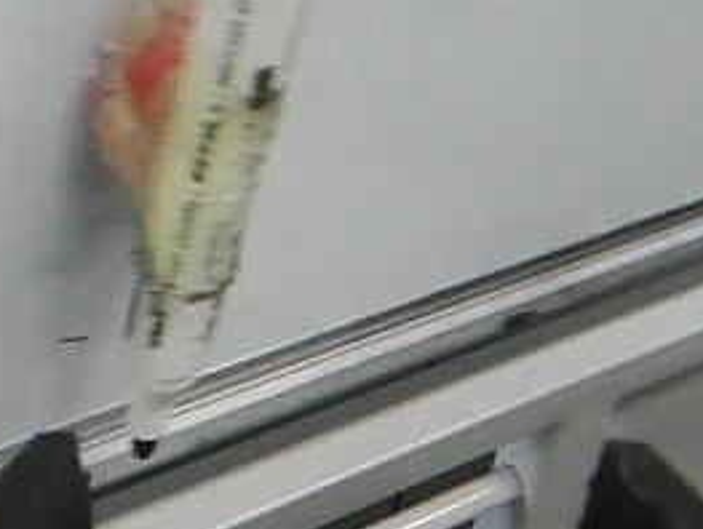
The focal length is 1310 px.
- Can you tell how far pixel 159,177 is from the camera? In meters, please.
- Roughly 0.202 meters from the viewpoint.
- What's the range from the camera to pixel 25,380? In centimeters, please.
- The depth is 24.5 centimeters.
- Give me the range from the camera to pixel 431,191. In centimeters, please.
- Close to 26.7 centimeters.
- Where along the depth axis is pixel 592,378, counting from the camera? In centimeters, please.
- 35.8 centimeters, roughly.
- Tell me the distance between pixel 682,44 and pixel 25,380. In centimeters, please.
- The distance is about 14.9 centimeters.
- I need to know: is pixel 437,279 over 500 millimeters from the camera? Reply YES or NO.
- NO
